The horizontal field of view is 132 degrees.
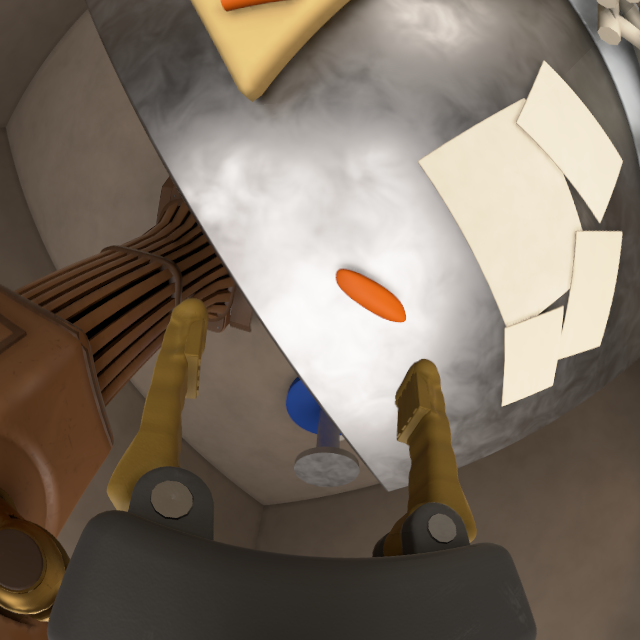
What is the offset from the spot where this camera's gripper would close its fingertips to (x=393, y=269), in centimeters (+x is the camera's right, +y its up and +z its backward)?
(8.7, 7.3, -16.5)

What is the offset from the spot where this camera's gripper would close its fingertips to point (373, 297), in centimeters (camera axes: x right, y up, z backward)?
(6.3, 4.1, -15.8)

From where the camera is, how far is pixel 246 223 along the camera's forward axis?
0.286 metres

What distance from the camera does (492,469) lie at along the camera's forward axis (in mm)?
1331

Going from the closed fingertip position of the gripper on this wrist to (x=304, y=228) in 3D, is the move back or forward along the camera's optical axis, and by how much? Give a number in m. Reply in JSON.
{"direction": "forward", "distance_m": 0.152}

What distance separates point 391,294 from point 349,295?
4.7cm

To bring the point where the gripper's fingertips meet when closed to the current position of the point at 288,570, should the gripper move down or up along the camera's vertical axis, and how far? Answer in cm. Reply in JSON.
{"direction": "down", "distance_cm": 2.1}

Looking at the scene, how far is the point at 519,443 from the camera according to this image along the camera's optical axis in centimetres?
135.2

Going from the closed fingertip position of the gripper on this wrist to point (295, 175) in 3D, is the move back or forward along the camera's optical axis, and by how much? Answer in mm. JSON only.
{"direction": "forward", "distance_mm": 127}

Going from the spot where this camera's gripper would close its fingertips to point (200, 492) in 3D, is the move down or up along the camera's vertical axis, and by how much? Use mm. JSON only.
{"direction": "down", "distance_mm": 19}

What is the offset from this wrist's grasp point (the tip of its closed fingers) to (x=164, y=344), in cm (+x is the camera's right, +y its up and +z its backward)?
(-5.2, 0.8, 4.3)

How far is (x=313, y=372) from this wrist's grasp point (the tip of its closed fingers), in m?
0.238

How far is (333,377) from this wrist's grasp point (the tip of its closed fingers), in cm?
24.3

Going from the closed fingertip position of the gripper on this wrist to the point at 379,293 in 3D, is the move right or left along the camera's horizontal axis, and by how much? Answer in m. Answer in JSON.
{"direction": "right", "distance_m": 0.069}

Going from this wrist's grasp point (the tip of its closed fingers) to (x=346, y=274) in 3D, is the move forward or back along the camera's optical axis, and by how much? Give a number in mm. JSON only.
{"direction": "forward", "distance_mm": 154}

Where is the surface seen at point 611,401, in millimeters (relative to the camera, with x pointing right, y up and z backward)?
(1947, -544, -1055)

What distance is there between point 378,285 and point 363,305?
0.028 m

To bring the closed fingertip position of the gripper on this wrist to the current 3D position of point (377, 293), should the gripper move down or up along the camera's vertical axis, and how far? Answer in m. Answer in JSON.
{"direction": "up", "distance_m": 0.045}

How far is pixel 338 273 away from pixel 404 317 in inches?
3.58

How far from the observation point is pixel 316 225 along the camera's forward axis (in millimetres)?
284
